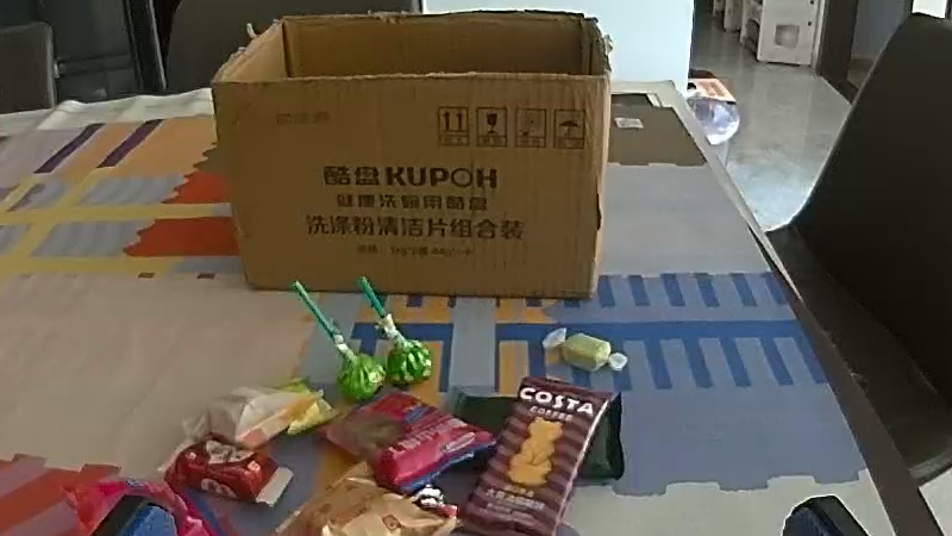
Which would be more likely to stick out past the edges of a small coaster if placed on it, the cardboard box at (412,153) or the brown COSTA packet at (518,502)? The cardboard box.
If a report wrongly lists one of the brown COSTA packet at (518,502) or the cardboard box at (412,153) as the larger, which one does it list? The brown COSTA packet.
